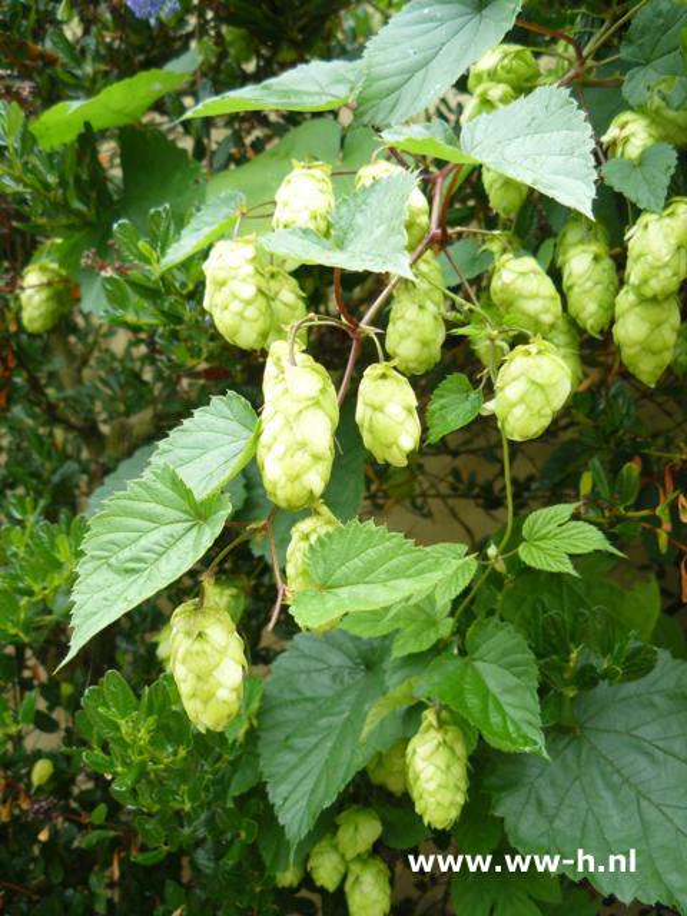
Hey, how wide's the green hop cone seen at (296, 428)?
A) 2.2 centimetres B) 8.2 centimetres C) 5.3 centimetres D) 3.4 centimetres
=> A
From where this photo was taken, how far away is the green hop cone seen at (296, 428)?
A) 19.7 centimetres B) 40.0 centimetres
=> B
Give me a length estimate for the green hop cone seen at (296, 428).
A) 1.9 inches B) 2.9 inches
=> A
